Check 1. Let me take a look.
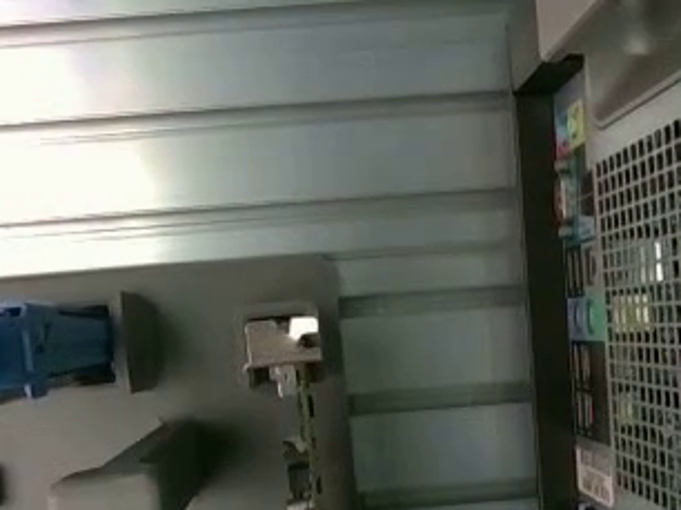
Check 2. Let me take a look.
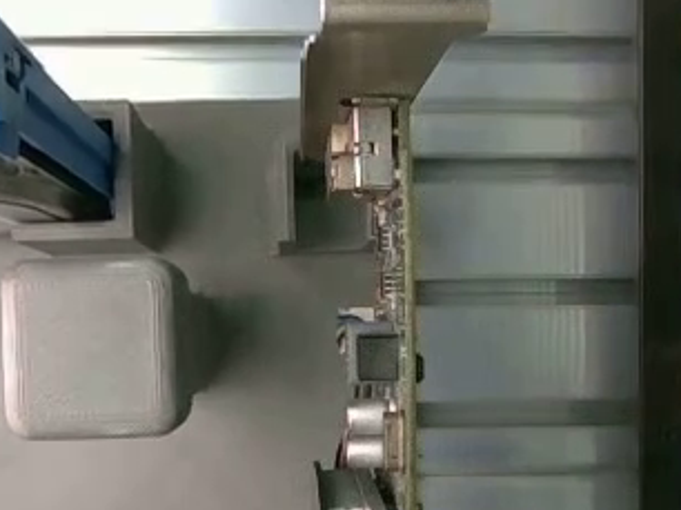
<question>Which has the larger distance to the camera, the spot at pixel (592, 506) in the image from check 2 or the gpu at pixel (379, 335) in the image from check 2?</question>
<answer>the spot at pixel (592, 506) in the image from check 2</answer>
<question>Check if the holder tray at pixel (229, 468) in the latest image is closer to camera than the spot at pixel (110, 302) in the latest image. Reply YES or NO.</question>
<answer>NO</answer>
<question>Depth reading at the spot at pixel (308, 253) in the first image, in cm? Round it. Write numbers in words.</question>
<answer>thirty-six centimetres</answer>
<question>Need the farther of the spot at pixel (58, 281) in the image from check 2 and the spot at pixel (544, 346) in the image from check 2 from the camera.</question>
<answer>the spot at pixel (544, 346) in the image from check 2</answer>
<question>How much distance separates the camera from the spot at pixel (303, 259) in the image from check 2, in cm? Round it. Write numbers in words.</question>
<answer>twenty-eight centimetres</answer>
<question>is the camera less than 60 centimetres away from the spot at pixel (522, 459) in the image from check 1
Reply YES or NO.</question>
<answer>YES</answer>
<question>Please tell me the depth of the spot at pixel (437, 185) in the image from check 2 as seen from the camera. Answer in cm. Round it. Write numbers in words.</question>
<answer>twenty-nine centimetres</answer>
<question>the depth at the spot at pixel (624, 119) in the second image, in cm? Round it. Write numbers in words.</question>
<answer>twenty-nine centimetres</answer>
